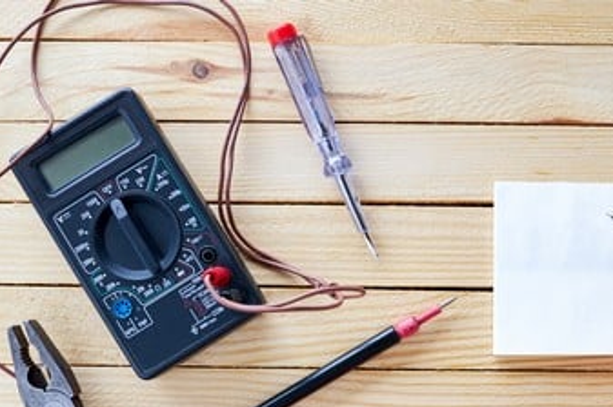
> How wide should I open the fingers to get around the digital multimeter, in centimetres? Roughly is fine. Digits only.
7
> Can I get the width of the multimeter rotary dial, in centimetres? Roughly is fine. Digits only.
4
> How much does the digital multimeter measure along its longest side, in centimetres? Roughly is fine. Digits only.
13
